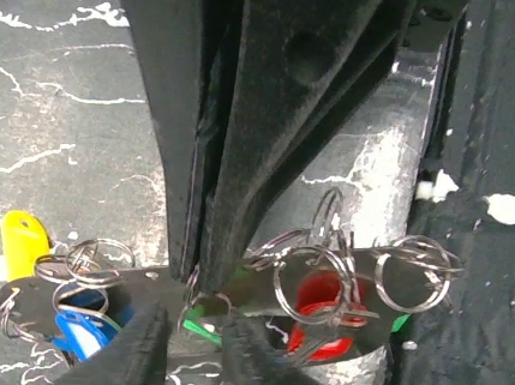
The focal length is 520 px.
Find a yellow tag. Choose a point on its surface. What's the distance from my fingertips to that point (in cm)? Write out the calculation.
Where the fingertips would meet: pixel (192, 314), depth ~ 14.9 cm
Yellow tag: pixel (24, 235), depth ~ 23.4 cm
Ahead = object depth - fingertip depth = 23.4 - 14.9 = 8.5 cm
Right of the fingertips ~ -7.7 cm
Down from the fingertips ~ -2.5 cm
Total distance = sqrt(ahead**2 + right**2 + down**2) = sqrt(8.5**2 + (-7.7)**2 + (-2.5)**2) = 11.7 cm
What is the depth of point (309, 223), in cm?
23.1
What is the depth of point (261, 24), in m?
0.079
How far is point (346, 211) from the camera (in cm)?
23.1
